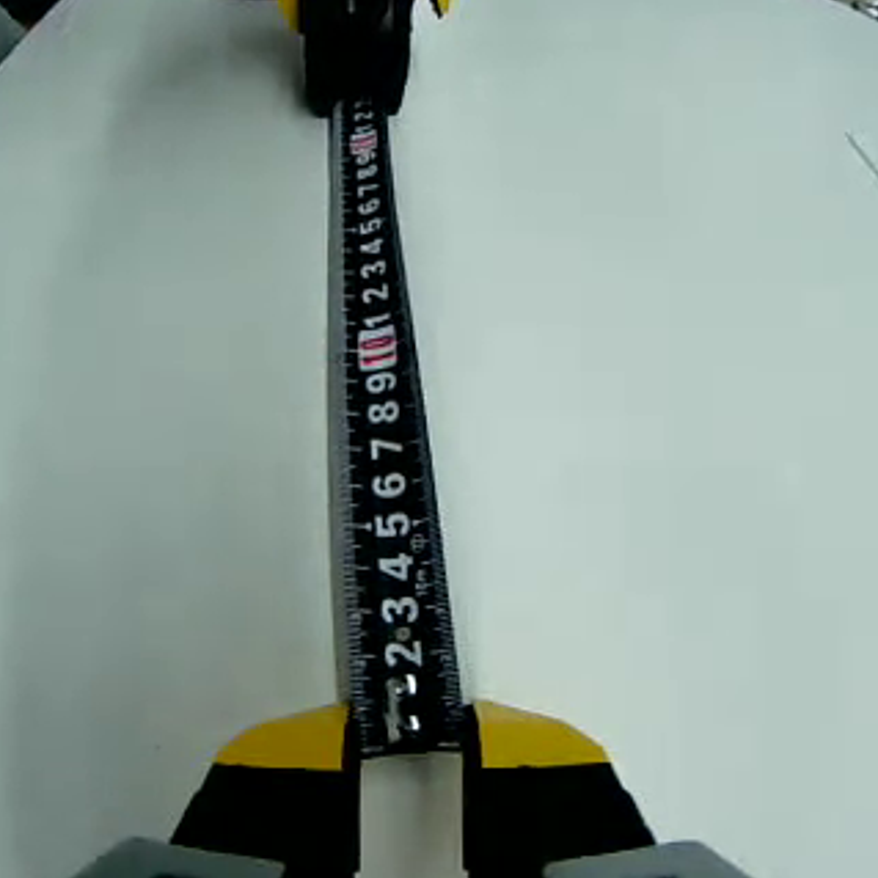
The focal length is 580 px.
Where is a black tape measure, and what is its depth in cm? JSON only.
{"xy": [408, 705], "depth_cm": 11.5}
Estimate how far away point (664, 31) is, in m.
0.300
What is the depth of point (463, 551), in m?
0.145
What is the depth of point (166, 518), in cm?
14.5
